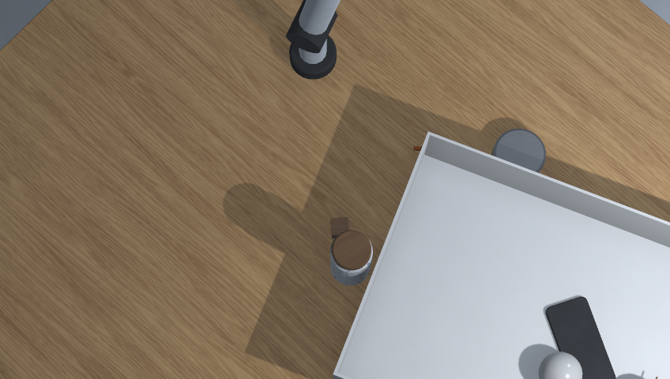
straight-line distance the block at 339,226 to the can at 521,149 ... 0.3 meters
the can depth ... 2.0 meters
